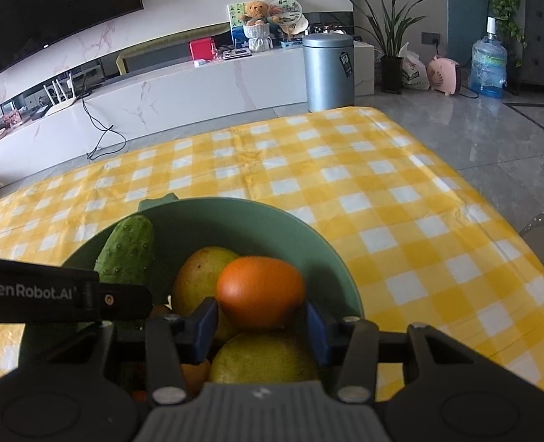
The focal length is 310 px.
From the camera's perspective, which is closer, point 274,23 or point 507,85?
point 274,23

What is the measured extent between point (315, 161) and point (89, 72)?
1.794 meters

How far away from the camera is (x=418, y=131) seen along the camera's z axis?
1.335 meters

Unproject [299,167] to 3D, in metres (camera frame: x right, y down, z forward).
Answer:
(0.034, -0.066, 0.387)

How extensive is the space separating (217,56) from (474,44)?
176.6 centimetres

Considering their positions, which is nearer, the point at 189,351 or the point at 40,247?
the point at 189,351

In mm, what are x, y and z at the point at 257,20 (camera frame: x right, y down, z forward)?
(-72, -1099, 1476)

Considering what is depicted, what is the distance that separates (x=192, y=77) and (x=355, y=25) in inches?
42.33

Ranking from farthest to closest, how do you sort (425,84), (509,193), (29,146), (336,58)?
1. (425,84)
2. (29,146)
3. (336,58)
4. (509,193)

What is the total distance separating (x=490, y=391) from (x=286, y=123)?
482 millimetres

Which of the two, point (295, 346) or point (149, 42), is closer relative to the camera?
point (295, 346)

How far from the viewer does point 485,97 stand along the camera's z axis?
1.695m

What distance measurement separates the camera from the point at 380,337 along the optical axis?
0.090m

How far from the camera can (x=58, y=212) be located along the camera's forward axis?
388 millimetres

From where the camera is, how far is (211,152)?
1.461 ft

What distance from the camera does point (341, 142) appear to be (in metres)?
0.425

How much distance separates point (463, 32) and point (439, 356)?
8.585ft

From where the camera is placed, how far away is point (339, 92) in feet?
4.649

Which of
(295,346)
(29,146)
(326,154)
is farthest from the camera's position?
(29,146)

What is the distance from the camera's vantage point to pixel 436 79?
1.708m

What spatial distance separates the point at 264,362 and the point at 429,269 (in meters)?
0.175

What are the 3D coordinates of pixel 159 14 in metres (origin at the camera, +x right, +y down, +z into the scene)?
(-0.621, -1.171, 1.412)

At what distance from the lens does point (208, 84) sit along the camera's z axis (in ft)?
4.975
